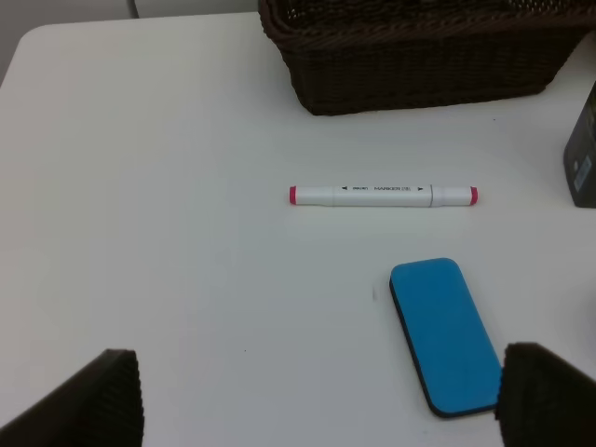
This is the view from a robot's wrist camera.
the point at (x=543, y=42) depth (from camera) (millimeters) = 460
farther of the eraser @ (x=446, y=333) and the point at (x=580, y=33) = point at (x=580, y=33)
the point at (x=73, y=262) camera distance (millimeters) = 431
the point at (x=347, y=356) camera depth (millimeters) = 377
